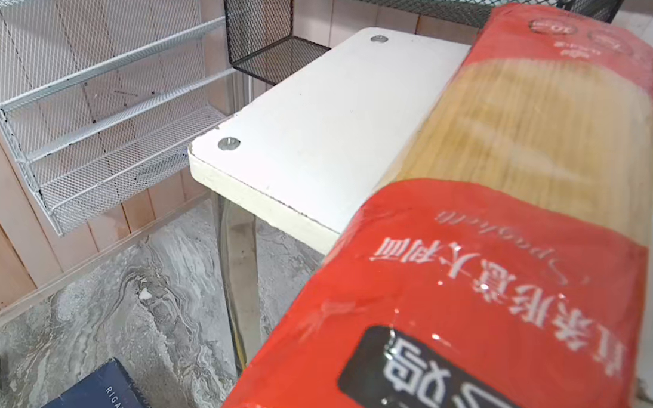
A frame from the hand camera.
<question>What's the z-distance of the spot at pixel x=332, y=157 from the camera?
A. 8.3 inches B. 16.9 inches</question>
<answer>A. 8.3 inches</answer>
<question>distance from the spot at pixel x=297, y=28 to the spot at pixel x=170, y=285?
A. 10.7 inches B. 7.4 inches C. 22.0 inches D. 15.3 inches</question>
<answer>D. 15.3 inches</answer>
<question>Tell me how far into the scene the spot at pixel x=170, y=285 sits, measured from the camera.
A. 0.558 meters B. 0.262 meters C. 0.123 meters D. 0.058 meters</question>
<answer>A. 0.558 meters</answer>
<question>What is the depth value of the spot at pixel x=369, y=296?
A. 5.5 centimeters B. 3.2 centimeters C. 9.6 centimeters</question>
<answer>C. 9.6 centimeters</answer>
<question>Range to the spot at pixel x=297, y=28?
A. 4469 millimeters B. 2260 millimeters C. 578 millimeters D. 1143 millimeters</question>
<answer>C. 578 millimeters</answer>
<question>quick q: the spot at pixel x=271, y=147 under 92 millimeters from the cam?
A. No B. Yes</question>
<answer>A. No</answer>
